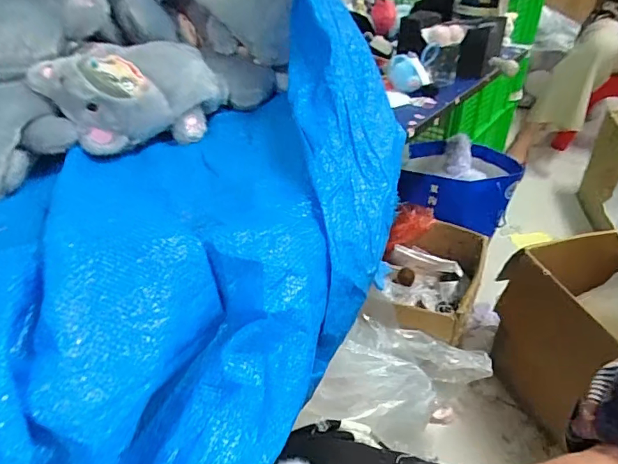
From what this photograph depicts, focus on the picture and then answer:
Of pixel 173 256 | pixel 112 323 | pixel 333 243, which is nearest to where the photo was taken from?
pixel 112 323

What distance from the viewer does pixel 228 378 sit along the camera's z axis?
11.76 inches

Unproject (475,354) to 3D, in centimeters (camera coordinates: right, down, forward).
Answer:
(25.7, 18.8, 70.6)

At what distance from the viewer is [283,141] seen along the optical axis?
0.447m

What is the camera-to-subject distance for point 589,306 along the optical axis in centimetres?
70.4

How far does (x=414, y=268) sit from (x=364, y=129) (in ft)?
1.726

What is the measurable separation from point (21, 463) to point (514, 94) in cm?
160.3

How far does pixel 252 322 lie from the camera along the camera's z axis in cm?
30.2

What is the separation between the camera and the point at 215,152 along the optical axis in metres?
0.488

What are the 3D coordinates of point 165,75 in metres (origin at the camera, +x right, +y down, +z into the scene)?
(-0.154, -0.167, 0.492)

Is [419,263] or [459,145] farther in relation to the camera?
[459,145]

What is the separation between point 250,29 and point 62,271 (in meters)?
0.422

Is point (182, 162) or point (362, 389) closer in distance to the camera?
point (182, 162)

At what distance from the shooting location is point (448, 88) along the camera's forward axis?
2.284ft

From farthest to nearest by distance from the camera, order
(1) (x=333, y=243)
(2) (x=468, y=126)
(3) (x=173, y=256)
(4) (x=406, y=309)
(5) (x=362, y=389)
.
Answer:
1. (2) (x=468, y=126)
2. (4) (x=406, y=309)
3. (5) (x=362, y=389)
4. (1) (x=333, y=243)
5. (3) (x=173, y=256)

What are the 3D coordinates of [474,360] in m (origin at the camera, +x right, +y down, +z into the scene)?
(0.250, 0.194, 0.695)

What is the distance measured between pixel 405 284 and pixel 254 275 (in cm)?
63.0

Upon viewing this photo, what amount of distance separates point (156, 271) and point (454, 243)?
0.742 meters

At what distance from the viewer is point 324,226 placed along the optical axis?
370 mm

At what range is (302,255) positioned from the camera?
33.4 centimetres

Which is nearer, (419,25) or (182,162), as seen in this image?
(182,162)

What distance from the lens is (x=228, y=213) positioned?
36.6 cm

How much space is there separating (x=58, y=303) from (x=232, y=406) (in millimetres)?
120
